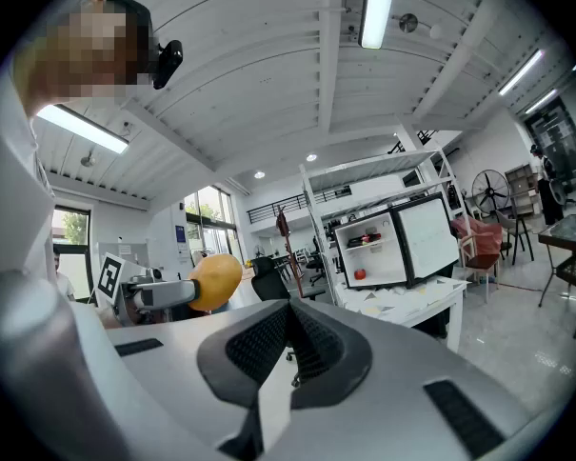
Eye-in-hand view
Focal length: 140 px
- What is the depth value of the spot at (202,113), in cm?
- 122.6 cm
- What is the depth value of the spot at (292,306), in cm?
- 9.9 cm
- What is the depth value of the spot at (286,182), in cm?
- 673.7 cm
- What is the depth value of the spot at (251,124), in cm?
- 164.2 cm
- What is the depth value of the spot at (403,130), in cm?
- 170.1 cm
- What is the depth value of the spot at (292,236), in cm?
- 647.8 cm
